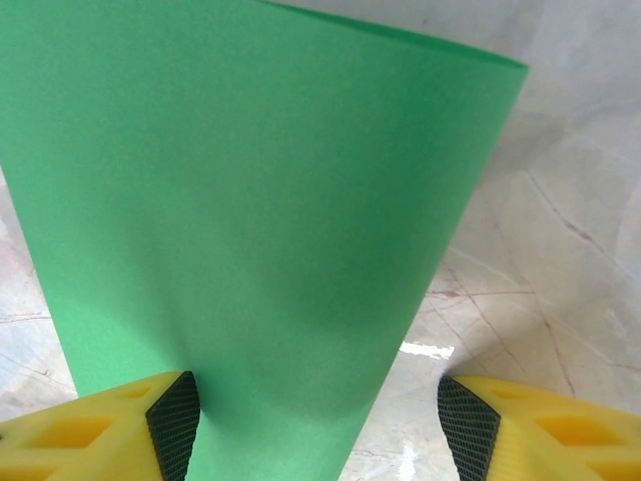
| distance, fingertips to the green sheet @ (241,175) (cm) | 5.5 |
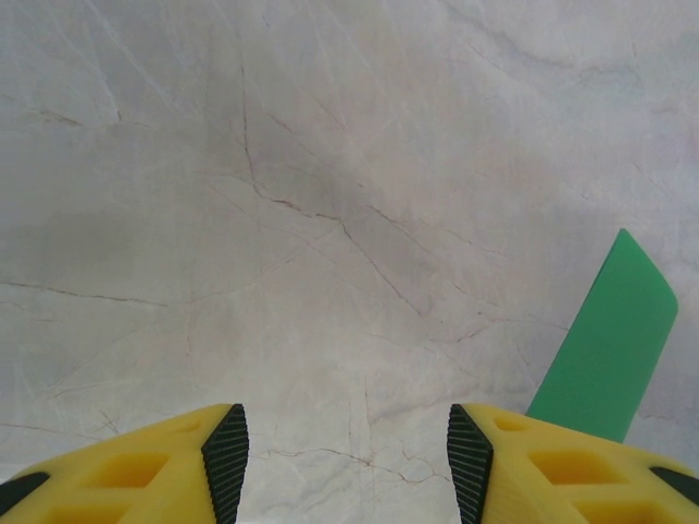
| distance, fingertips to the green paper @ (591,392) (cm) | 23.9 |
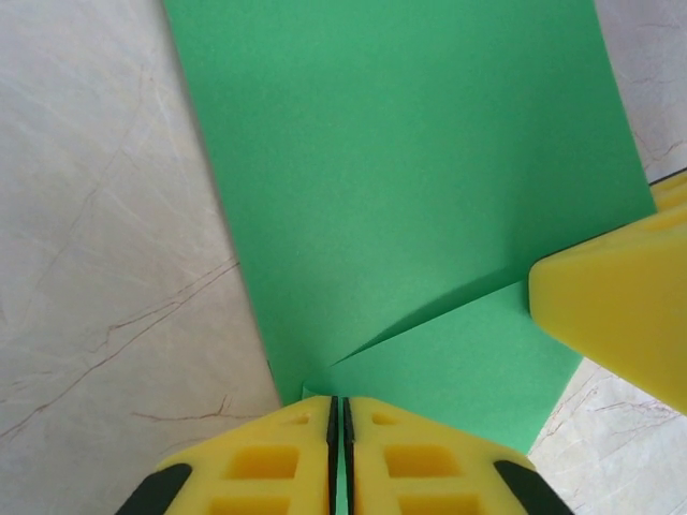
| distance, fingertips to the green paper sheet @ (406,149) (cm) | 6.2 |
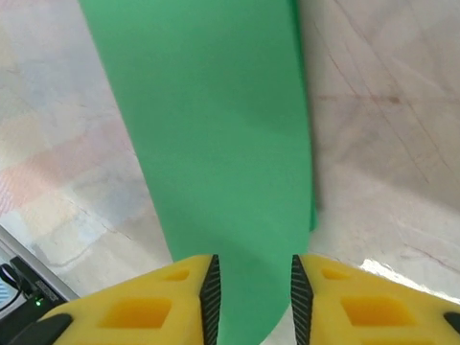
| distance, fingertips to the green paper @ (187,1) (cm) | 8.3 |
